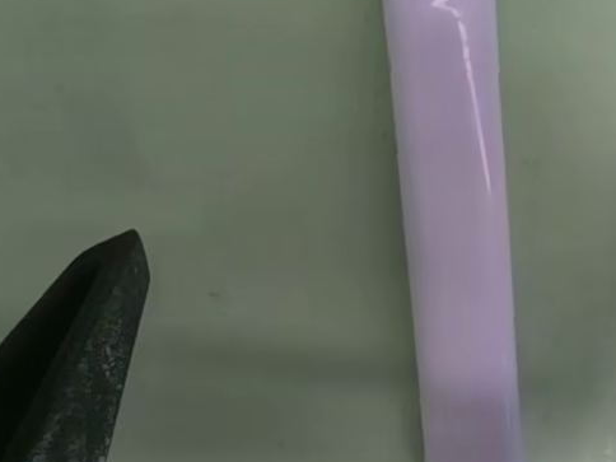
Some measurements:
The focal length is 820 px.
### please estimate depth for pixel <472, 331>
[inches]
4.8 in

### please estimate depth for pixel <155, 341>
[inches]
5.6 in

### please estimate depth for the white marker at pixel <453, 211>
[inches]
4.7 in

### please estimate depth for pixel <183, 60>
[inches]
5.3 in

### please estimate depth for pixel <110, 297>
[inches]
4.3 in

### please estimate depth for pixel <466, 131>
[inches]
4.7 in

